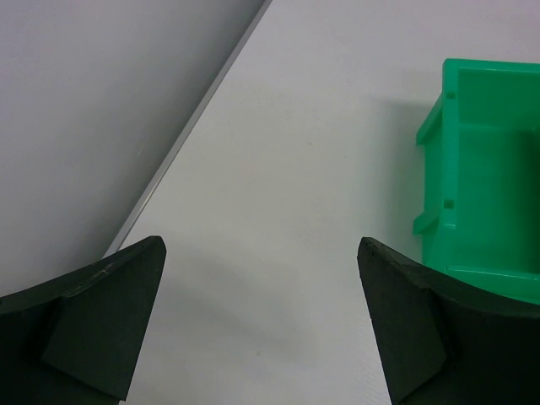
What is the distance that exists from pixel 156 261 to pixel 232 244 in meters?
0.172

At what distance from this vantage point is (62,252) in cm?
39.7

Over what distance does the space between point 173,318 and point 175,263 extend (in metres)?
0.050

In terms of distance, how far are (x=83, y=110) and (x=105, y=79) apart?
0.041 metres

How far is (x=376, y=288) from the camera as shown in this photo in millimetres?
124

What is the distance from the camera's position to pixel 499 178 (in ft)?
0.979

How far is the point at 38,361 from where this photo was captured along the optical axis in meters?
0.071

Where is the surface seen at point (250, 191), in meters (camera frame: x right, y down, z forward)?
(-0.022, -0.016, 0.327)

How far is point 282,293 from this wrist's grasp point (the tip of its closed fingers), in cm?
15.7

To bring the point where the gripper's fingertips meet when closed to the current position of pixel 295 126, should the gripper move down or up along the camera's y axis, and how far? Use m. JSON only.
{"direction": "up", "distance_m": 0.101}

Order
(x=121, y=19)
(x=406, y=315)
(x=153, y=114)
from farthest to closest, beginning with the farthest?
(x=153, y=114), (x=121, y=19), (x=406, y=315)

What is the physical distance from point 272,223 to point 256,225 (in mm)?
16

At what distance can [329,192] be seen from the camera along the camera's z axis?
0.317 m

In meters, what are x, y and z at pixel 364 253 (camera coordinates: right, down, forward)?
(0.040, 0.020, 0.142)

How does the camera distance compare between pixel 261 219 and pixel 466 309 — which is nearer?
pixel 466 309

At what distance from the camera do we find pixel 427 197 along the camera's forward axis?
0.295 metres

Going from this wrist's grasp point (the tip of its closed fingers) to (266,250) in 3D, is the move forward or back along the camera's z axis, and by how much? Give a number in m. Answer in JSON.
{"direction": "forward", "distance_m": 0.158}

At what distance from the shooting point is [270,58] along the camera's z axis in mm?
377

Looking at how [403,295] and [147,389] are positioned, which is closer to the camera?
[403,295]

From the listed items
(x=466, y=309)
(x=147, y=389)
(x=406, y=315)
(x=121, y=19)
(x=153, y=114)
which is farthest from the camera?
(x=153, y=114)

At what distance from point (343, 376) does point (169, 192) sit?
235 millimetres

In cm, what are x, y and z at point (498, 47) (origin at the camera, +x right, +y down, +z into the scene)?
(23.9, -16.8, 34.4)

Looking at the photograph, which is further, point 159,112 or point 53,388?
point 159,112

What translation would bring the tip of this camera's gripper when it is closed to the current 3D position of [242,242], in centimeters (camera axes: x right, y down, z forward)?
(-2.2, 1.7, 16.2)

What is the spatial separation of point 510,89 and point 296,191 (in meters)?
0.197

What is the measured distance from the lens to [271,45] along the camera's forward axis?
38.3 centimetres

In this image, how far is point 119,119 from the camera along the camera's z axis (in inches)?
15.30
